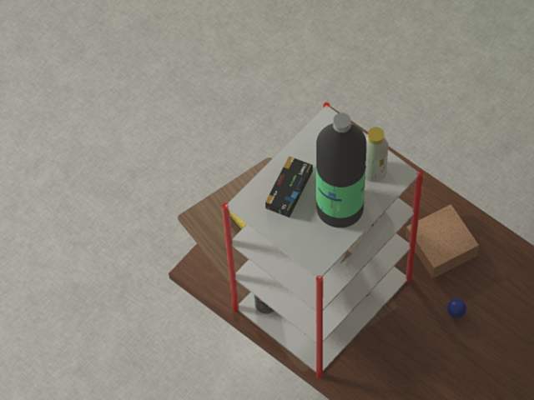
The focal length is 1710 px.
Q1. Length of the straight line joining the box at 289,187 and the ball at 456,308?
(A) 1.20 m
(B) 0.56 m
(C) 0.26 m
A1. B

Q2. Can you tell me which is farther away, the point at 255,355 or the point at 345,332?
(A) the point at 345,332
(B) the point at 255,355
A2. B

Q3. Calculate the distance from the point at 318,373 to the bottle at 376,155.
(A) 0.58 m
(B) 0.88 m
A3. A

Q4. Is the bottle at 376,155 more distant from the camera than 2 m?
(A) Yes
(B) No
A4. A

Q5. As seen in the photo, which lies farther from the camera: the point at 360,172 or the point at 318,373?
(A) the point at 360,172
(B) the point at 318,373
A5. B

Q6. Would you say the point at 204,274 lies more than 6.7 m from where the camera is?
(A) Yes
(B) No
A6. B

